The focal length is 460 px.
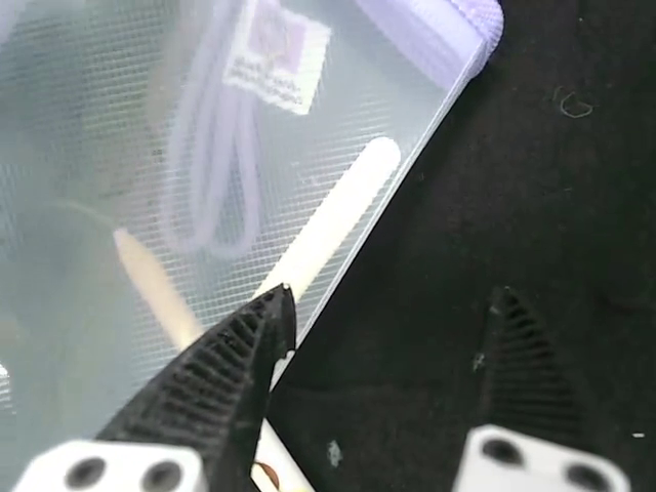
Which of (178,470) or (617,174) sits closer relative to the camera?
(178,470)

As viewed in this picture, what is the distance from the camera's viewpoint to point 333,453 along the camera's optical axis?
0.518 ft

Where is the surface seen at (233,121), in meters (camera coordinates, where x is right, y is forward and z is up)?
(-0.026, 0.137, 0.035)

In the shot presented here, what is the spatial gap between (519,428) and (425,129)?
9.5cm

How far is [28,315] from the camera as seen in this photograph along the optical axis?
0.460 feet

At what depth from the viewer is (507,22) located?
142mm

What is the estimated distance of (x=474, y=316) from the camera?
153 millimetres

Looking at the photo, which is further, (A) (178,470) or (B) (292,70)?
(B) (292,70)

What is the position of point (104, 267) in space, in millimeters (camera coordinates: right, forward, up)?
(-66, 141, -8)

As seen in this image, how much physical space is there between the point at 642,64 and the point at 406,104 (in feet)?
0.247

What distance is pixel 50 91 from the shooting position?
0.139 meters

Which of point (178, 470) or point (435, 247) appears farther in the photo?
point (435, 247)

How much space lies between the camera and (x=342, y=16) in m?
0.136

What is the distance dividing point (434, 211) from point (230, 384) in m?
0.088

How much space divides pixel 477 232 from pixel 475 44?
0.057 m

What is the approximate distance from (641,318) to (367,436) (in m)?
0.099

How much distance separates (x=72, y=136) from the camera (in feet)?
0.460

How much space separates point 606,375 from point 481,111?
0.098 m

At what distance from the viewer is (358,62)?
13.5 cm

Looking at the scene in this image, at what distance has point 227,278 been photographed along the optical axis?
14.2 centimetres

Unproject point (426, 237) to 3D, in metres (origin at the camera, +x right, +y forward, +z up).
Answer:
(0.034, 0.150, 0.001)
